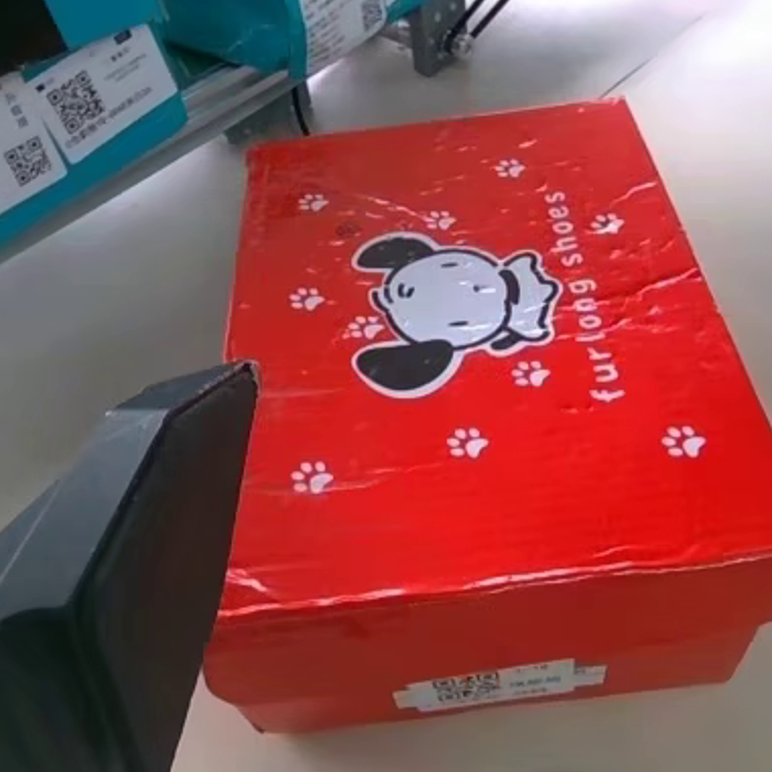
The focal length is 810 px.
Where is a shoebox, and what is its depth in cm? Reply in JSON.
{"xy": [519, 492], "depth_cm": 20.7}
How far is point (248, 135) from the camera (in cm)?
44.8
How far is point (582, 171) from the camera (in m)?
0.295
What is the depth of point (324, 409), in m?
0.230
